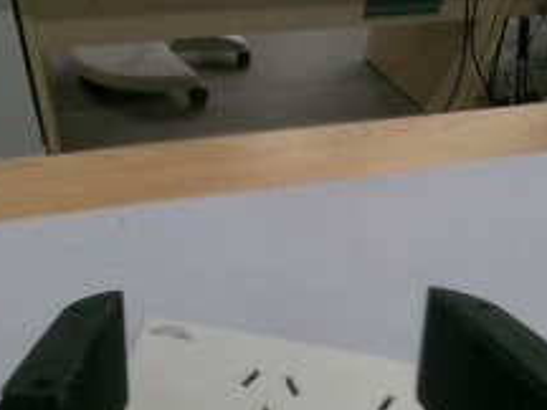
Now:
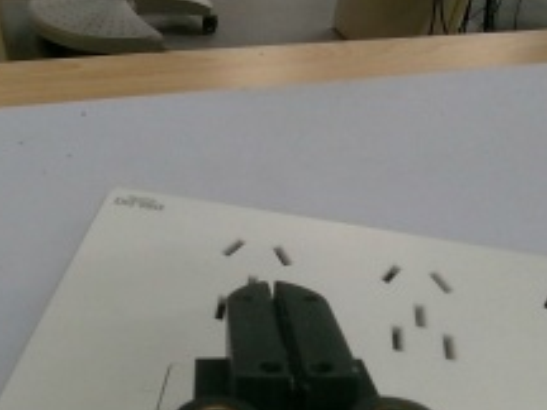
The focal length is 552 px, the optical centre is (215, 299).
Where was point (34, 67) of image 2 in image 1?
[79, 160]
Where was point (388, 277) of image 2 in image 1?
[383, 406]
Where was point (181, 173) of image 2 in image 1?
[209, 281]
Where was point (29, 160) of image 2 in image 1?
[77, 270]
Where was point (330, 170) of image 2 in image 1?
[343, 275]
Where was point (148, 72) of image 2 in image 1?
[181, 163]
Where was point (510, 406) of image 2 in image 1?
out of view
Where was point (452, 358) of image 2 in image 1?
out of view
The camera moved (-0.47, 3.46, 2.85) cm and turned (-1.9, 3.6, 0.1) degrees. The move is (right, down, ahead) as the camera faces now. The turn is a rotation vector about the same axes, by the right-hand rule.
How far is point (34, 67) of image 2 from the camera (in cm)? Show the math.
In image 1: (79, 160)
Lens distortion: small
Corrected for the turn = (79, 160) rotated by (1.9, -3.6, -0.1) degrees = (40, 138)
Shift in y = 138 - 67 = 71 px
Pixels from centre = 138 - 299 = -161 px
Depth = (focal length * move down - pixels from centre * move ahead) / shift = (552 * 3.46 - (-161) * 2.85) / 71 = (1909.92 - (-458.85)) / 71 = 2368.77 / 71 = 33.4 cm
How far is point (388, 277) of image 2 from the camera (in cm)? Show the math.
In image 1: (383, 406)
Lens distortion: small
Corrected for the turn = (383, 406) rotated by (1.9, -3.6, -0.1) degrees = (345, 385)
Shift in y = 385 - 277 = 108 px
Pixels from centre = 385 - 299 = 86 px
Depth = (focal length * move down - pixels from centre * move ahead) / shift = (552 * 3.46 - 86 * 2.85) / 108 = (1909.92 - 245.1) / 108 = 1664.82 / 108 = 15.4 cm
